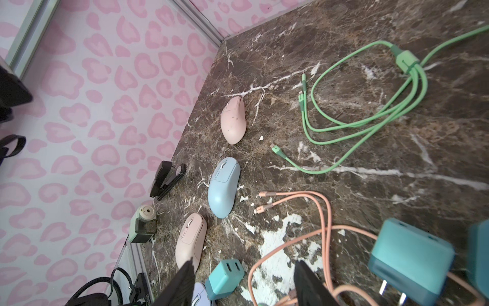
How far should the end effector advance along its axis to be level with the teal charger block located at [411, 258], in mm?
26 mm
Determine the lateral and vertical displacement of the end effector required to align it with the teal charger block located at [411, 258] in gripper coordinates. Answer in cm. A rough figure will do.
13 cm to the right, 4 cm down
